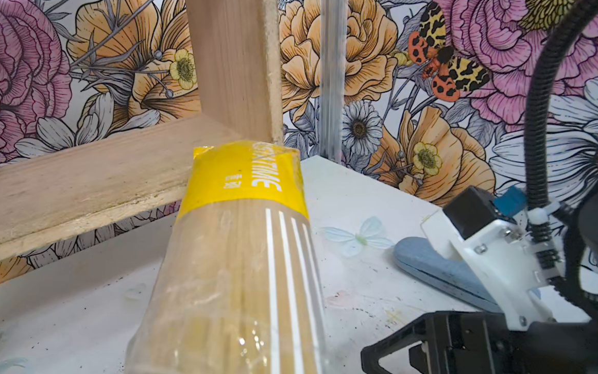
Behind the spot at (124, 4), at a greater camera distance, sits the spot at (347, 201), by 7 in.
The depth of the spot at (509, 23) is 23 in.
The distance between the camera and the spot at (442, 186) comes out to 29 in.
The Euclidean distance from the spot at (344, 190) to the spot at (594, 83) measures 14 in.
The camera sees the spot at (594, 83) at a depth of 21 in.
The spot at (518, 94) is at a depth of 24 in.
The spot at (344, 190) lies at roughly 29 in from the camera.
